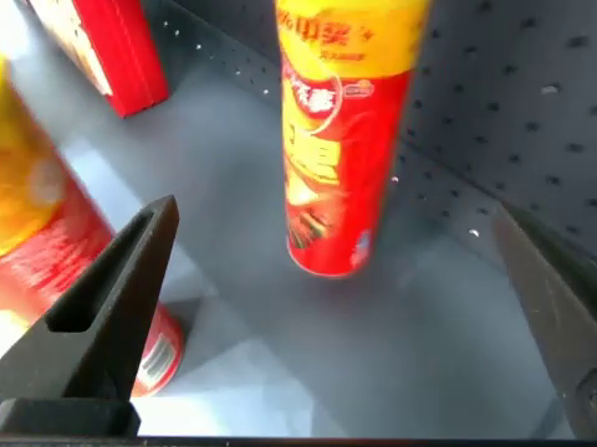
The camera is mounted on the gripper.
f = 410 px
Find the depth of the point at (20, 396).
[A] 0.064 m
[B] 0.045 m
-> A
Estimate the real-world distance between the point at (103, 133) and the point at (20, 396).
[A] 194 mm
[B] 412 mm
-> B
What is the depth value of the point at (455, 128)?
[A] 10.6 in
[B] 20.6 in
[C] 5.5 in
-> A
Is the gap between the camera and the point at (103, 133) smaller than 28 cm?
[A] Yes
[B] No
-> B
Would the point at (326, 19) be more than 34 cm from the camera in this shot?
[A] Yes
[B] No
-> B
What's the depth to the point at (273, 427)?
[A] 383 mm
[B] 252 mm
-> B
